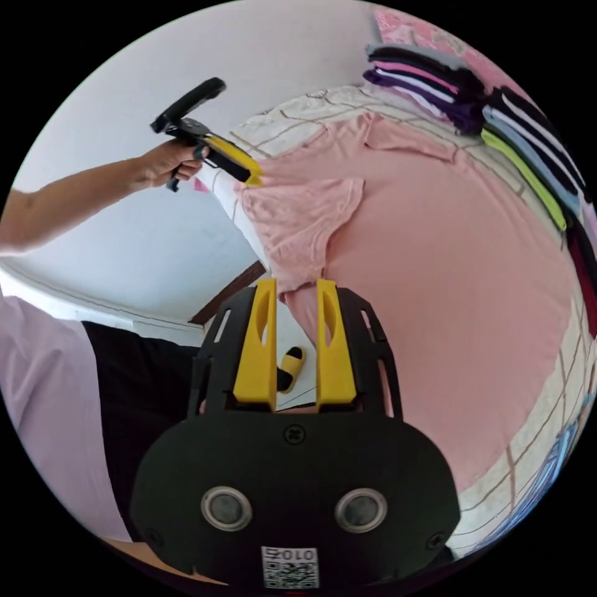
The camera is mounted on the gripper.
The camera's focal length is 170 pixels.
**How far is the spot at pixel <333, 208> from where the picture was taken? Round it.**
9 inches or so.

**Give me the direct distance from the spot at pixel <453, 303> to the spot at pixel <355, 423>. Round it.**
8 inches or so.

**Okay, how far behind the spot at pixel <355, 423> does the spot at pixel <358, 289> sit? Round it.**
The spot at pixel <358, 289> is 6 inches farther back.

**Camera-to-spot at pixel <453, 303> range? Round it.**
It's about 6 inches away.

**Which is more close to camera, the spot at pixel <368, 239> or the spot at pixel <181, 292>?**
Looks like the spot at pixel <368, 239>.

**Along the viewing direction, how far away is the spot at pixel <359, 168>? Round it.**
Around 9 inches.

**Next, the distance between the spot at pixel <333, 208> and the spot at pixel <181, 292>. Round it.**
Straight line: 39 inches.

